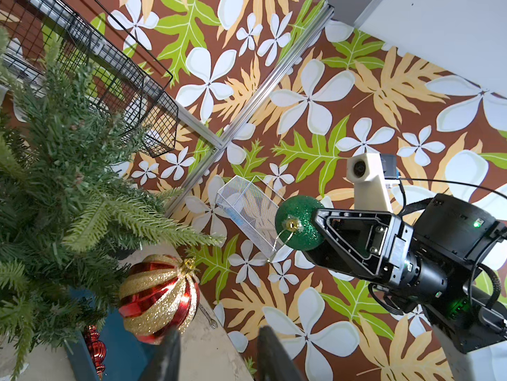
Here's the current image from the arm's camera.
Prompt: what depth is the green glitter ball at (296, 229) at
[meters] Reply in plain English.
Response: 0.24 metres or so.

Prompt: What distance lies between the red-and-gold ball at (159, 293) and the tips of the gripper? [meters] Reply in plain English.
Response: Distance is 0.12 metres.

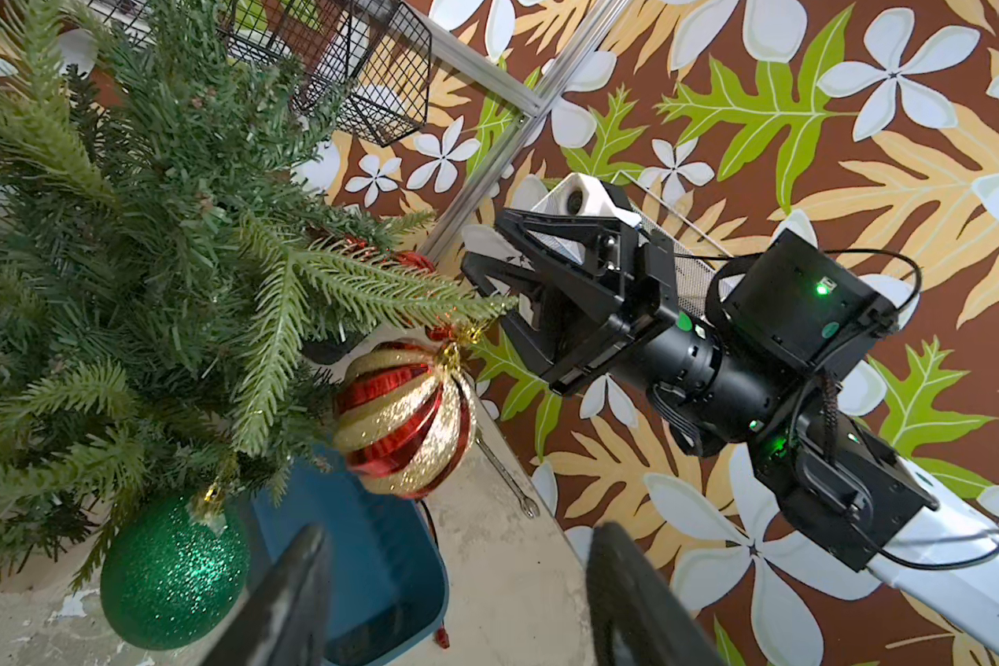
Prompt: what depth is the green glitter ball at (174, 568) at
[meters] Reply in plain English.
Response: 0.21 metres or so.

